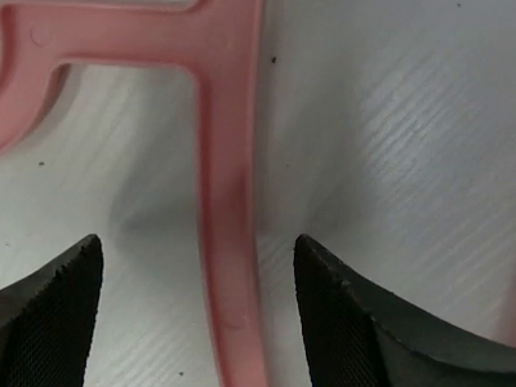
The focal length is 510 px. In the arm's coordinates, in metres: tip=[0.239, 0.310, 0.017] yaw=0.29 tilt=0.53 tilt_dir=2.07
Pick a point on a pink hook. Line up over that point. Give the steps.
Pink hook: at (207, 36)
Where the gripper would land: (196, 244)
Gap right in the image ≈ 0.003 m
Gap up in the image ≈ 0.060 m
Image right, in the arm's axes = (cos(yaw), sin(yaw)) = (cos(0.29), sin(0.29)) = (0.958, 0.286)
Image up, in the arm's axes = (-sin(yaw), cos(yaw)) = (-0.286, 0.958)
Move = gap right × image right + gap up × image up = 0.003 × (0.958, 0.286) + 0.060 × (-0.286, 0.958) = (-0.014, 0.058) m
Target = tip + move = (0.239, 0.310) + (-0.014, 0.058) = (0.225, 0.368) m
Distance to move = √((-0.014)² + 0.058²) = 0.060 m
Lined up already (within 0.02 m)? 0.060 ≥ 0.02, so no
